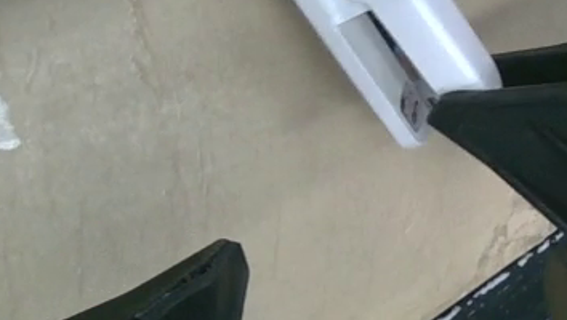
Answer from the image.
- Estimate the camera's range to the spot at pixel <479, 72>.
- Maybe 23.4 cm.
- is the spot at pixel <300, 200> behind the spot at pixel <209, 47> depth-wise
Write 1 for yes and 0 for no.
- 1
- Checking: how far is the spot at pixel <364, 301> from my camera right now?
- 33.2 cm or so.
- In the actual world, the spot at pixel <16, 181> is how far from the spot at pixel <479, 72>?
- I get 15.1 cm.
- Give me the range from the camera to the spot at pixel <514, 306>.
- Estimated at 40.2 cm.
- Tell me how far it is between the spot at pixel <98, 271> and the spot at pixel <514, 306>.
- Estimated: 25.4 cm.
- Quick check: how far is the spot at pixel <364, 301> from the spot at pixel <209, 47>?
- Close to 14.9 cm.
- Let me know the depth of the spot at pixel <16, 181>.
- Approximately 23.1 cm.
